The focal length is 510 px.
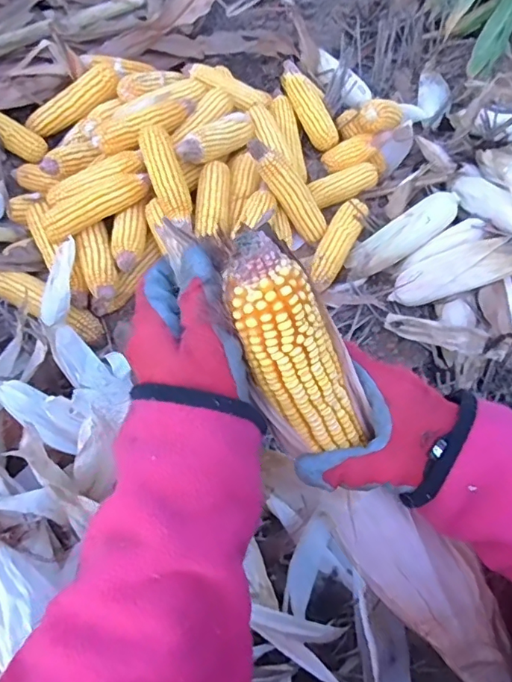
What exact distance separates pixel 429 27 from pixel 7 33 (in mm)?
968

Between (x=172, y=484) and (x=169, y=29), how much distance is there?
1.164 metres

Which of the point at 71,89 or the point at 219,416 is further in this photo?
the point at 71,89

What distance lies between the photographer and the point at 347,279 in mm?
924

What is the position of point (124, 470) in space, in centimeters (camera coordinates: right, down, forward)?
(-6.7, 6.5, 25.9)

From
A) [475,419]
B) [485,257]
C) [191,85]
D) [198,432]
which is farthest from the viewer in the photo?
[191,85]

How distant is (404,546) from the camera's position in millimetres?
347

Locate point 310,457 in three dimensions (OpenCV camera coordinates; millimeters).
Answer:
(34, 73, 319)

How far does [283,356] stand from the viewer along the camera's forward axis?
0.911ft

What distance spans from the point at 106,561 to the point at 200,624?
0.180 feet

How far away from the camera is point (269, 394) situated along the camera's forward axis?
297 millimetres

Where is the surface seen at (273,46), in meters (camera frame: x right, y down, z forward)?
(0.041, -0.693, 1.204)

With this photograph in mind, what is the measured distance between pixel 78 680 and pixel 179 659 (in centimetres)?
4.5

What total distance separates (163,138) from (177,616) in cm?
76.1

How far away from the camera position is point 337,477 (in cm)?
31.0

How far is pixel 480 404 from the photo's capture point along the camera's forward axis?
0.324 m

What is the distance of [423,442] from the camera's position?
30.6 cm

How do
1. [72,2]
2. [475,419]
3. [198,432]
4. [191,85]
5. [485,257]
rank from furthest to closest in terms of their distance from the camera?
[72,2] → [191,85] → [485,257] → [475,419] → [198,432]

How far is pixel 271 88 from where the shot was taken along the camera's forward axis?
4.035ft

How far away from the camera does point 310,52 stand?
3.814 ft

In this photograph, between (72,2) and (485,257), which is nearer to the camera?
(485,257)

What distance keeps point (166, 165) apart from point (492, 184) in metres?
0.576

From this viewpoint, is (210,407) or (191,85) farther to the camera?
(191,85)
